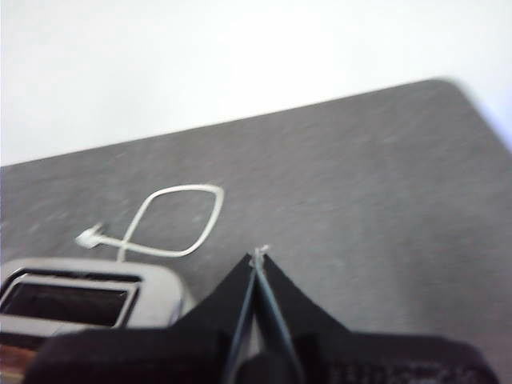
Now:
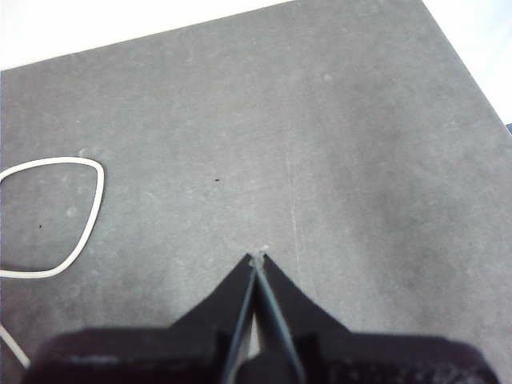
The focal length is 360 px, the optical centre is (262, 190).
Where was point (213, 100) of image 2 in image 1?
[300, 153]
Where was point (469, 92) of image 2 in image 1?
[502, 151]
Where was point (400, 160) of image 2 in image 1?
[444, 195]
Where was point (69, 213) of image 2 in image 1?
[195, 219]
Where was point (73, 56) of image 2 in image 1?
[207, 127]
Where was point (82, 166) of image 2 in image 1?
[206, 192]
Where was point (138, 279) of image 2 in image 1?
hidden
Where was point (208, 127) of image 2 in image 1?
[296, 170]
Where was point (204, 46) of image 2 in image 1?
[297, 121]
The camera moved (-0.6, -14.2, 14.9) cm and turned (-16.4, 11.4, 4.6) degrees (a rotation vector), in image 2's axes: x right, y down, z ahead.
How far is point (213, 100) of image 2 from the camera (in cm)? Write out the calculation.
Match in image 1: (300, 153)
Lens distortion: small
Corrected for the turn = (300, 153) rotated by (16.4, -11.4, -4.6) degrees = (220, 42)
Shift in y = 42 − 100 = -58 px
Pixels from centre = 42 − 190 = -148 px
Depth = (focal length × move down − pixels from centre × move ahead) / shift = (360 × (-14.2) − (-148) × 14.9) / (-58) = (-5112 − (-2205.2)) / (-58) = -2906.8 / (-58) = 50.1 cm
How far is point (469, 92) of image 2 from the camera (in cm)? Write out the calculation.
Match in image 1: (502, 151)
Lens distortion: small
Corrected for the turn = (502, 151) rotated by (16.4, -11.4, -4.6) degrees = (416, 34)
Shift in y = 34 − 92 = -58 px
Pixels from centre = 34 − 190 = -156 px
Depth = (focal length × move down − pixels from centre × move ahead) / shift = (360 × (-14.2) − (-156) × 14.9) / (-58) = (-5112 − (-2324.4)) / (-58) = -2787.6 / (-58) = 48.1 cm
